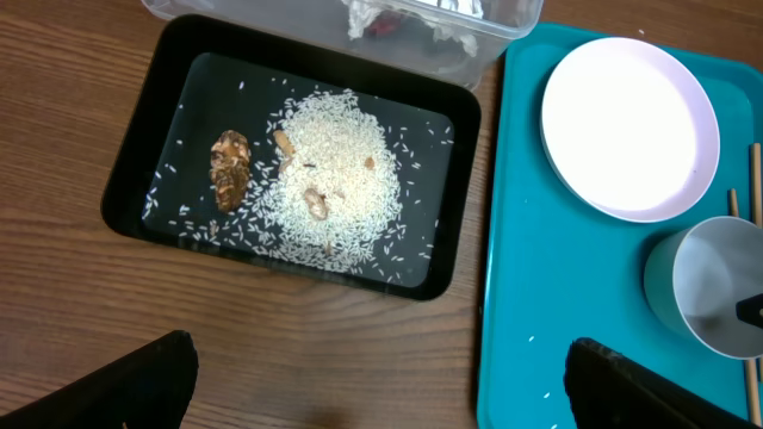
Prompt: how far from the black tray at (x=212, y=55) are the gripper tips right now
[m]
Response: 0.342 m.

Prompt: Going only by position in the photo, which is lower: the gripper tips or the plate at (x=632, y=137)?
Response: The gripper tips.

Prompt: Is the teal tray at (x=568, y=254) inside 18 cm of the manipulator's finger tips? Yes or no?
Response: No.

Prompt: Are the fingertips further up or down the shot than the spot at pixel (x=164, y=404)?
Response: Up.

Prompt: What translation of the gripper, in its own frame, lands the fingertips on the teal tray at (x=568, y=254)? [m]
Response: 0.174 m right / 0.120 m down / 0.240 m forward.

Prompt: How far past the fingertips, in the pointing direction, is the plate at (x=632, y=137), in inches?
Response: 12.3 in.

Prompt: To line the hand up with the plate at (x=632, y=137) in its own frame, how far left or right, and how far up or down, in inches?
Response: 9.9 in right / 1.1 in down.

